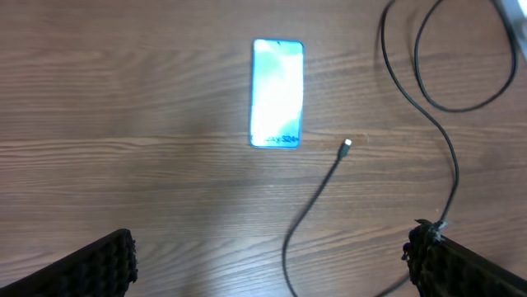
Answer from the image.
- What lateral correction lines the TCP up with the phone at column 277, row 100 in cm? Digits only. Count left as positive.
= -1.9
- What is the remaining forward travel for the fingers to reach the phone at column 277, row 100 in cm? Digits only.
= 31.8
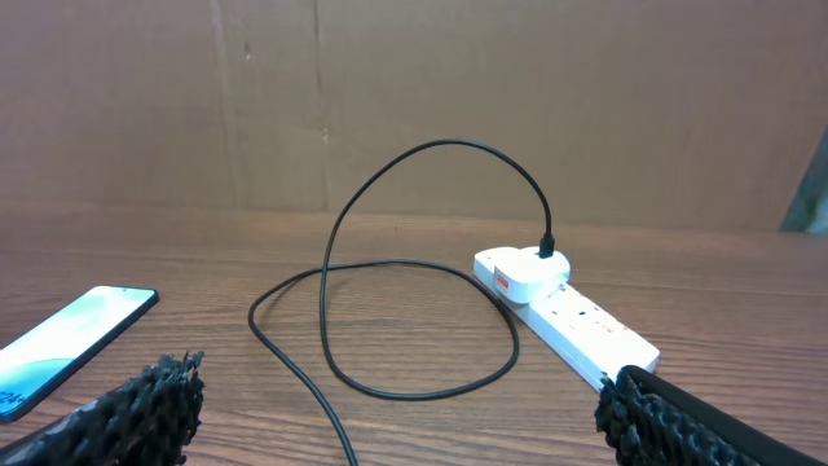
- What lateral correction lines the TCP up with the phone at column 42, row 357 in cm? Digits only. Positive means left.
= 30.7
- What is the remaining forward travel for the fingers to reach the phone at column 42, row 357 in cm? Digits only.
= 19.7
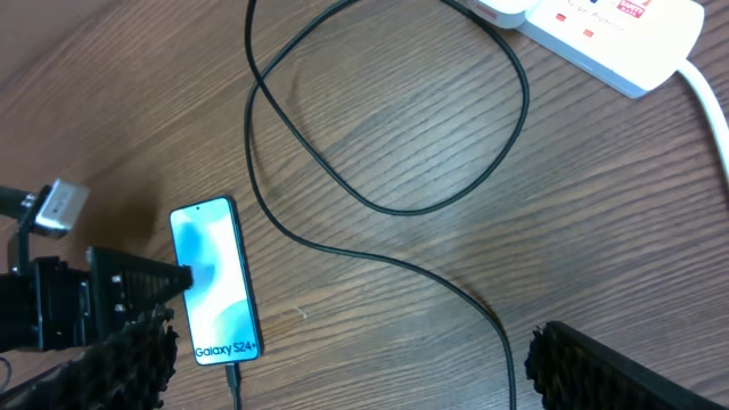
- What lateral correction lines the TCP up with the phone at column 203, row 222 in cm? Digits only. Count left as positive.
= 15.6
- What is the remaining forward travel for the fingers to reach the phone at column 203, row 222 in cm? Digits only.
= 24.8
